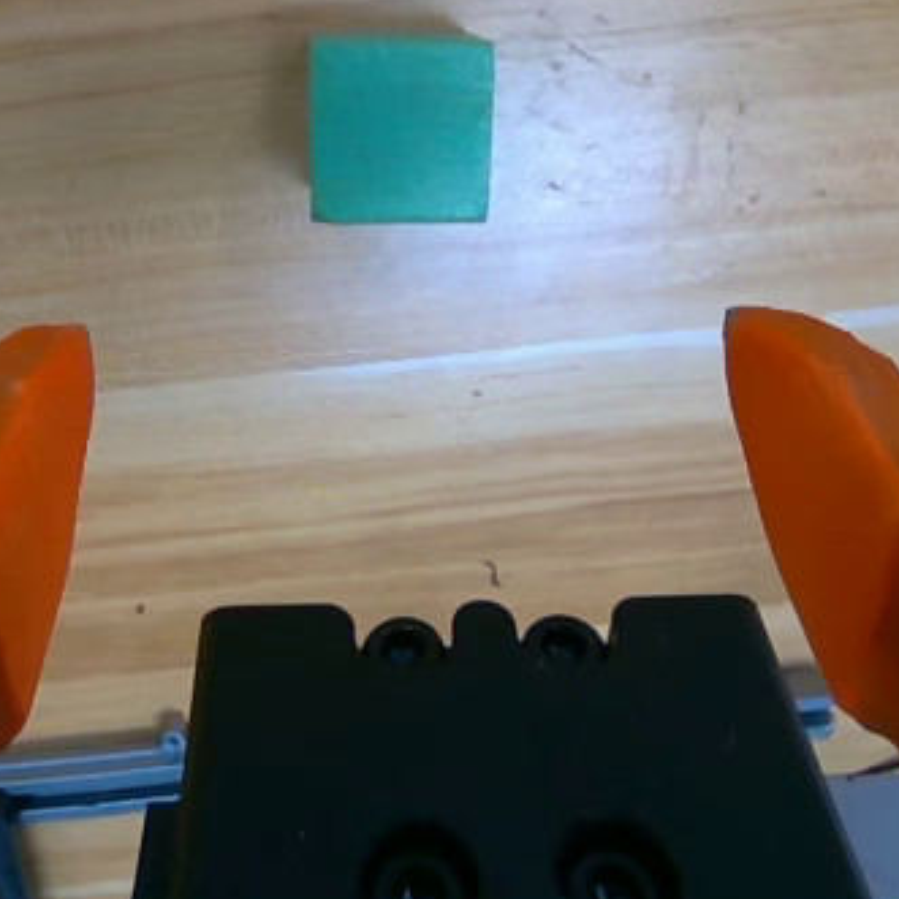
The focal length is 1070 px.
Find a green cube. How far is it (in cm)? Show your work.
Location: (397, 99)
Edges: (401, 36), (401, 221)
Apparent size = 221 − 36 = 185 px
Real size ≈ 4.0 cm
Distance = focal length × real size / apparent size = 1070 × 4.0 / 185 = 23.1 cm
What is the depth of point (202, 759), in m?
0.060
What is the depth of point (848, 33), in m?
0.272
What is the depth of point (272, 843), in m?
0.055
